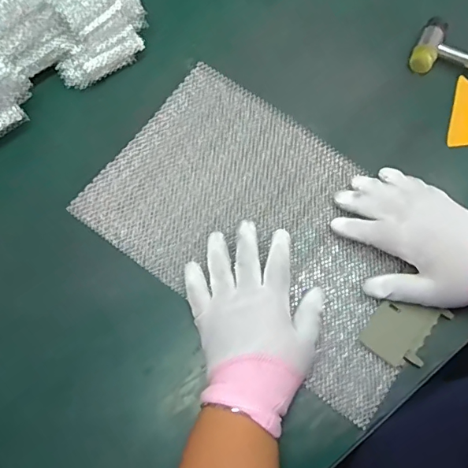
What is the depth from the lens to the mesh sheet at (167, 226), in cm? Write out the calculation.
Edges: (111, 161), (399, 371)
True size parallel to the image plane ≈ 33.6 cm
Apparent size = √((399 − 111)² + (371 − 161)²) = 356 px
Focal length ≈ 460 px
Distance from the camera = focal length × true size ÷ apparent size = 460 × 33.6 ÷ 356 = 43.4 cm
